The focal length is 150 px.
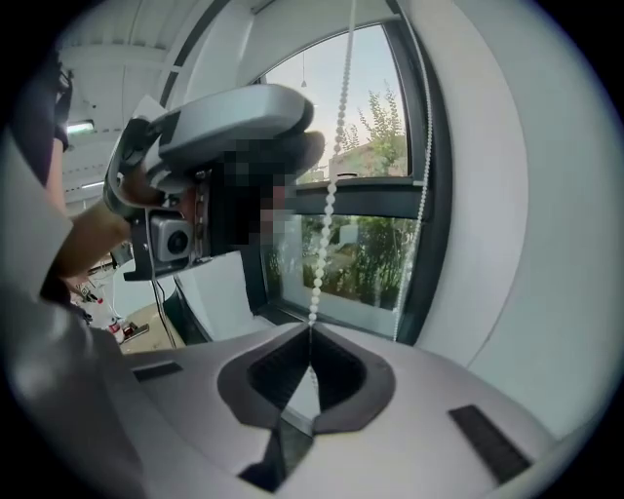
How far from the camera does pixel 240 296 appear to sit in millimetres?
695

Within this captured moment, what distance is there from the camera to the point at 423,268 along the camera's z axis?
1.013ft

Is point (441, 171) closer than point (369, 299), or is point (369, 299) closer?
point (441, 171)

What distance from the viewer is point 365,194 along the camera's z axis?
0.361 meters

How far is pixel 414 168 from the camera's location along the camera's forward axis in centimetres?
26.9

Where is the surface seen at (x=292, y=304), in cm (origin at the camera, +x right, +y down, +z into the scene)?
(-12.3, 32.5, 85.9)

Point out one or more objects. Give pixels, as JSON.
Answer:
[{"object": "beads", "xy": [331, 174]}]

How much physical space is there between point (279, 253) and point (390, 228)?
0.621 m

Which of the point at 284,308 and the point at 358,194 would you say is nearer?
the point at 358,194

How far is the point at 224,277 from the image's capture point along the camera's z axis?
2.028 ft

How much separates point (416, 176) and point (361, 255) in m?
0.390

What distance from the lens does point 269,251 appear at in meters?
0.840

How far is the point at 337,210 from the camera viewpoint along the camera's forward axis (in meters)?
0.416

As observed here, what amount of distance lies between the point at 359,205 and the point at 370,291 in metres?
0.415

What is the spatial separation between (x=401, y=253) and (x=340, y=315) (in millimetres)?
443

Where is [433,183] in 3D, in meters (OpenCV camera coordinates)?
(0.254, -0.143, 0.243)

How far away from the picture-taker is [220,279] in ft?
1.980

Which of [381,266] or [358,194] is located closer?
[358,194]
